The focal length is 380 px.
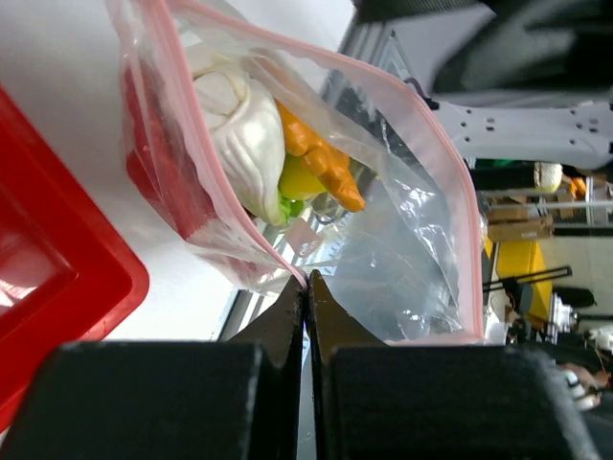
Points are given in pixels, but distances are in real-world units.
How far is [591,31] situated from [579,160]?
1.073ft

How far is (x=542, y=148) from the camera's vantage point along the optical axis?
414mm

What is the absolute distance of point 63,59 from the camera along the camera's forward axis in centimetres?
29.0

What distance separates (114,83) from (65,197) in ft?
0.471

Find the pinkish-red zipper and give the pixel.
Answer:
[450, 163]

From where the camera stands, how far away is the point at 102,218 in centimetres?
23.9

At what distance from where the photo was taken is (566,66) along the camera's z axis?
5.93 inches

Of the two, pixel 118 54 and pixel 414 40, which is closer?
pixel 118 54

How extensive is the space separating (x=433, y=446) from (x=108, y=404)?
0.088 ft

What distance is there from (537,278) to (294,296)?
9.819ft

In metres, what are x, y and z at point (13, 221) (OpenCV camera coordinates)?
(-0.210, -0.008, 0.263)

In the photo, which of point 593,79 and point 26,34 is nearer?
point 593,79

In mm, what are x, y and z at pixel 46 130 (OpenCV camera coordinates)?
(-200, -77, 281)

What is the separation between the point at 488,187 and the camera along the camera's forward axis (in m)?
0.966

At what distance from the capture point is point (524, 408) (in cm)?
3.1

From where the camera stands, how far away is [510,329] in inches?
40.06

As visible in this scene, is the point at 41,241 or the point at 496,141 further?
the point at 496,141

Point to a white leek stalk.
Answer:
[238, 126]

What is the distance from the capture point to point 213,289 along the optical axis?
39.6cm
